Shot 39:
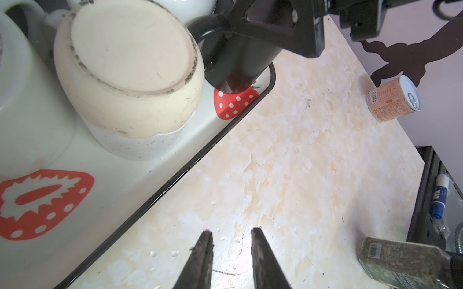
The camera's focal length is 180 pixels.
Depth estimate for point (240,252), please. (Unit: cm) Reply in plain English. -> As far as I can tell, point (240,252) is 19.7 centimetres from the camera.
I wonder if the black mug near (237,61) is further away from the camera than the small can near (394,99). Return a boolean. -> false
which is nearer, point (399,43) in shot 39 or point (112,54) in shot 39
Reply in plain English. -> Comparing how far point (399,43) in shot 39 and point (112,54) in shot 39 are from the camera, the nearer is point (112,54) in shot 39.
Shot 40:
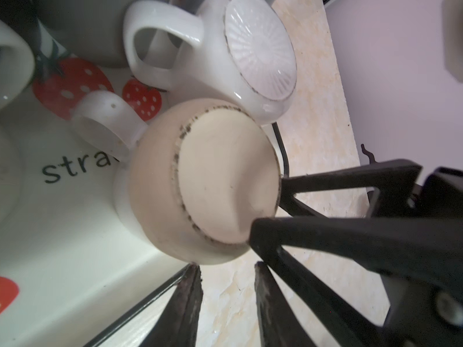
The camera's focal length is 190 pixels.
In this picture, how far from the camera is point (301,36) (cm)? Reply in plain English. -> Point (301,36) appears at a camera distance of 35.7 centimetres.
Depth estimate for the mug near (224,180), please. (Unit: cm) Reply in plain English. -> From the lens, the mug near (224,180) is about 9.4 centimetres away.
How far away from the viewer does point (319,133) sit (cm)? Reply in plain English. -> As far as I can tell, point (319,133) is 35.9 centimetres from the camera.
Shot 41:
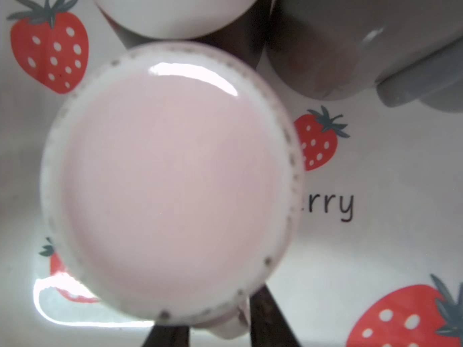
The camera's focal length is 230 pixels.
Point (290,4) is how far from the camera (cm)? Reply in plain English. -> Point (290,4) sits 9.7 centimetres from the camera.
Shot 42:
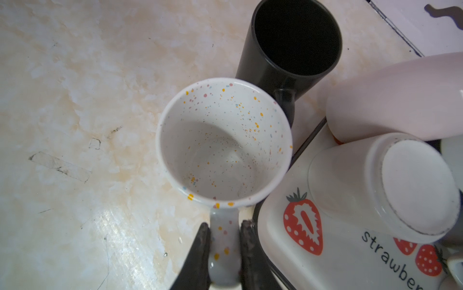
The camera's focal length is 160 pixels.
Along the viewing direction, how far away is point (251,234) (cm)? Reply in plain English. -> Seen from the camera, point (251,234) lies at a depth of 8.0 centimetres.
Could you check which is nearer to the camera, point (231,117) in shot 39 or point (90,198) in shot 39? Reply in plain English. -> In the comparison between point (231,117) in shot 39 and point (90,198) in shot 39, the closer to the camera is point (90,198) in shot 39.
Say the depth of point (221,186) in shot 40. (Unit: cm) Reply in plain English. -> The depth of point (221,186) in shot 40 is 9.3 centimetres.
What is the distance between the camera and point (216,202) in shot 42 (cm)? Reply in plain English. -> The z-distance from the camera to point (216,202) in shot 42 is 8.6 centimetres.
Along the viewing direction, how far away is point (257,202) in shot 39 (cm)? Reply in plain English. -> As far as I can tell, point (257,202) in shot 39 is 22.1 centimetres from the camera.
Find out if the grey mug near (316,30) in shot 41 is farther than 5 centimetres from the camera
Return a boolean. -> true
